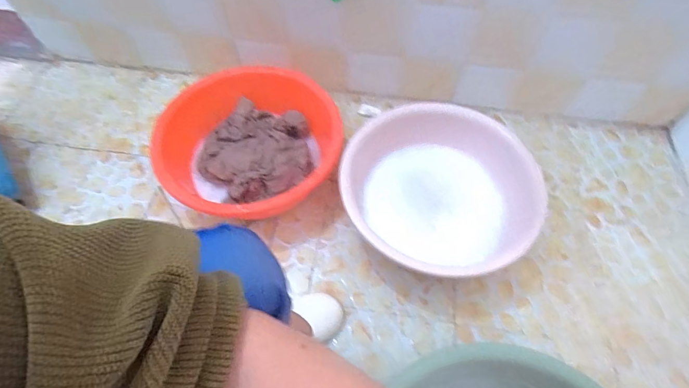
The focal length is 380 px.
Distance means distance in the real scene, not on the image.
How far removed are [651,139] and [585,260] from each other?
443 millimetres

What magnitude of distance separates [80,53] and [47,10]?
134 mm

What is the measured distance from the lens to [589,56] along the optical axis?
85.9 centimetres

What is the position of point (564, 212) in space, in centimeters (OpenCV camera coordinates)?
(50.7, 4.3, 86.8)

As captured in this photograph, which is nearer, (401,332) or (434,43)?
(401,332)

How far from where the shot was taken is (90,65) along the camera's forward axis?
1149mm

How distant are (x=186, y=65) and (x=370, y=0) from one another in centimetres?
60.4

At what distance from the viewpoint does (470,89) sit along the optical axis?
1.004 m

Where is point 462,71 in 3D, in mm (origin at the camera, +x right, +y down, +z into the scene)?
(306, -315, 971)

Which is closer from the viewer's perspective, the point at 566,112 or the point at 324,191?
the point at 324,191

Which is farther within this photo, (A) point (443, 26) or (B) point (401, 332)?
(A) point (443, 26)

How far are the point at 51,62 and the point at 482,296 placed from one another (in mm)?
1370

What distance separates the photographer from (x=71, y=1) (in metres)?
0.986

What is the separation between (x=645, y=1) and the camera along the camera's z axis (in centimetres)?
73.0

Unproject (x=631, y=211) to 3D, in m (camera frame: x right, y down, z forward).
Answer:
(0.668, 0.040, 0.876)

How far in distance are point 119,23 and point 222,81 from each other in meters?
0.368

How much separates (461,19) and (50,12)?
107.9cm

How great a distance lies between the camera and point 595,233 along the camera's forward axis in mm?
849

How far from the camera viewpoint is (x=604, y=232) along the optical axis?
0.853 meters

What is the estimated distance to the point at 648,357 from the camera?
28.44 inches

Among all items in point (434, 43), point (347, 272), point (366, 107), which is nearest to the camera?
point (347, 272)

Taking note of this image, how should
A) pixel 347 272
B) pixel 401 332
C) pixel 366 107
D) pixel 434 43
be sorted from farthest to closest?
pixel 366 107
pixel 434 43
pixel 347 272
pixel 401 332

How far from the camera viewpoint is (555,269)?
810 millimetres
